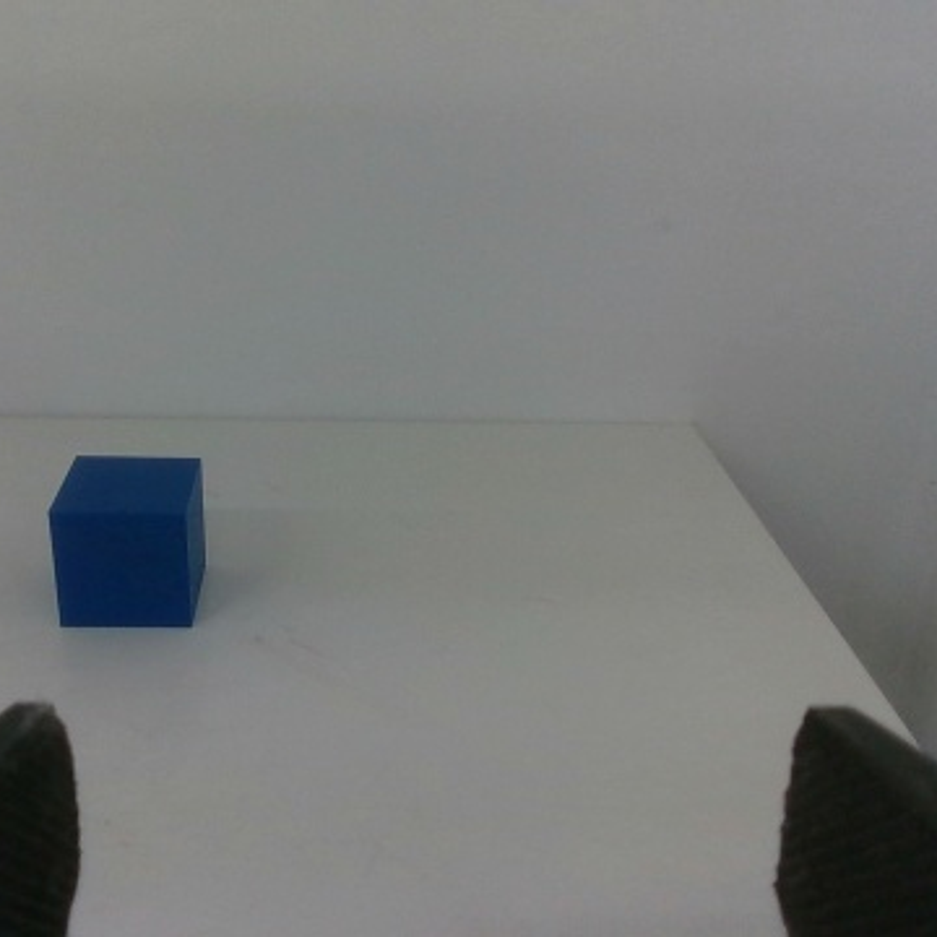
What lateral correction lines the TCP up with the blue cube?

Left: 10.1cm

How far ahead of the fingertips, in the direction they point, is the blue cube?

Around 30.8cm

